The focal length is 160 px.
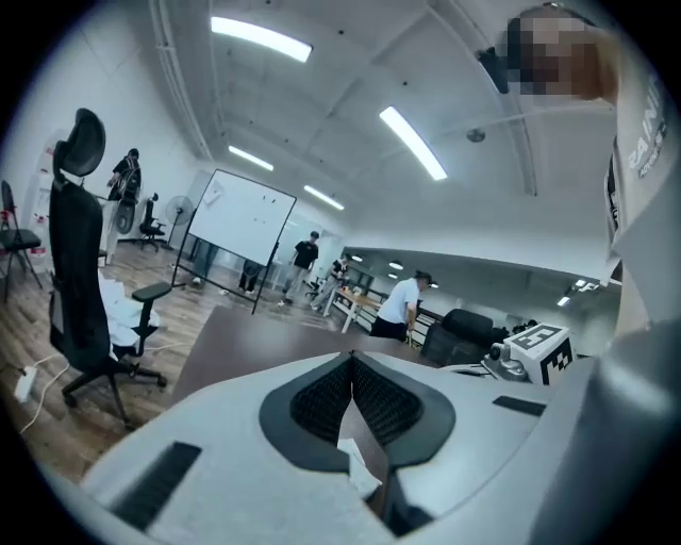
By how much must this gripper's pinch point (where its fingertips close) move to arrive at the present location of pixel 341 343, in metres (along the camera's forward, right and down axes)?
(0.627, -0.028, 0.287)

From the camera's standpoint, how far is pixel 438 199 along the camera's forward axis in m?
3.097

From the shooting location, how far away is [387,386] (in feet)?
0.238

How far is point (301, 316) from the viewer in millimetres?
3036

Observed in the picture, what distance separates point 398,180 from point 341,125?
5.900 feet

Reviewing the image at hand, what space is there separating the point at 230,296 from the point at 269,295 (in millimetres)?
1052

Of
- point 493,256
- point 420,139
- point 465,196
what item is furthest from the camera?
point 465,196

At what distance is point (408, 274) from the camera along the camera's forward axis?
6716mm

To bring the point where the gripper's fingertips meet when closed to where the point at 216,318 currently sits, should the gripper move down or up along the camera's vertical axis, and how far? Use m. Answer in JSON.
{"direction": "down", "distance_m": 0.112}

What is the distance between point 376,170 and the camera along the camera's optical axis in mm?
3442

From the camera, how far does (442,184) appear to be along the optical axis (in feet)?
9.498

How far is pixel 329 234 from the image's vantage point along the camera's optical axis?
5.577 m

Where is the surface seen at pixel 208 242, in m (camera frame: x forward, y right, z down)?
(1.588, -1.655, -0.368)

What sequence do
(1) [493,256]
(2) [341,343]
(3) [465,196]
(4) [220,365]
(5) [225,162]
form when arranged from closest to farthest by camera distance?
(4) [220,365], (2) [341,343], (1) [493,256], (3) [465,196], (5) [225,162]

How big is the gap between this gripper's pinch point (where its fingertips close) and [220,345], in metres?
0.466

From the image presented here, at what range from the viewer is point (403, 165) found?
2932 mm

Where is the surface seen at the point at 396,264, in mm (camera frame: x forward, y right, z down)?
(5850, 1909, -302)

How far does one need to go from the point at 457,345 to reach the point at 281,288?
4.434 metres

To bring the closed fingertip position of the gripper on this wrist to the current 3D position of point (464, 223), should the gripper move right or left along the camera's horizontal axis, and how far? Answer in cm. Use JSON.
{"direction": "right", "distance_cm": 222.2}

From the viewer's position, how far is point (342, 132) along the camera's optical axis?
2.675 meters

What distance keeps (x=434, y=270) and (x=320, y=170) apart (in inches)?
244.14

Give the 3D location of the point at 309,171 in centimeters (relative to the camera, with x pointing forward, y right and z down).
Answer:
(417.7, -104.4, -292.6)

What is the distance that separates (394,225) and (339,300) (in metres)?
2.825

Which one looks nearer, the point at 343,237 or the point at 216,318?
the point at 216,318

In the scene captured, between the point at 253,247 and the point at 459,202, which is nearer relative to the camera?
the point at 253,247

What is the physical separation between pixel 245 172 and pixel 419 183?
4851 millimetres

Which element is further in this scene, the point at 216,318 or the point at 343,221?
the point at 343,221
